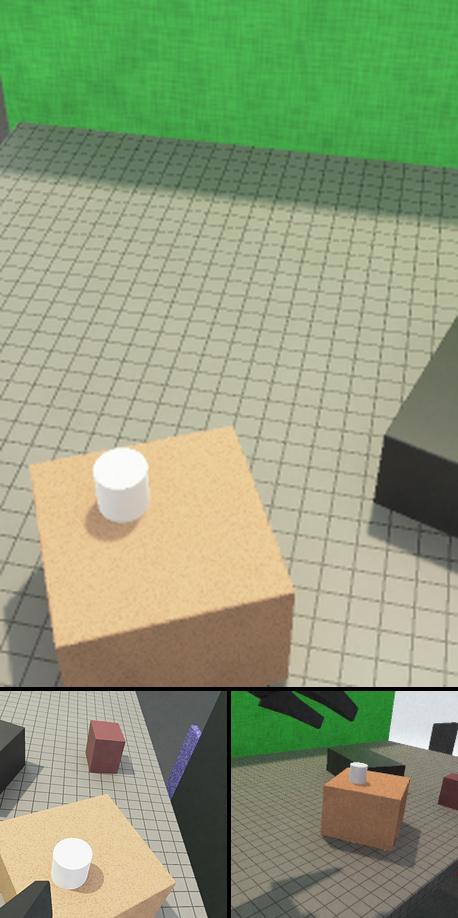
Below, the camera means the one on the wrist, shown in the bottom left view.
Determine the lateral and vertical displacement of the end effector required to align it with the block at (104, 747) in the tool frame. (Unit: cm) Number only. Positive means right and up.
[-5.4, 4.7]

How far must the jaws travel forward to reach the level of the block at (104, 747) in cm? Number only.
34.3

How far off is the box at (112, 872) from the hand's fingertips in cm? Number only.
12.8

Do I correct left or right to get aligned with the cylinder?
left

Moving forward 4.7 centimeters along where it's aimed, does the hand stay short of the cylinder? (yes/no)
Yes.

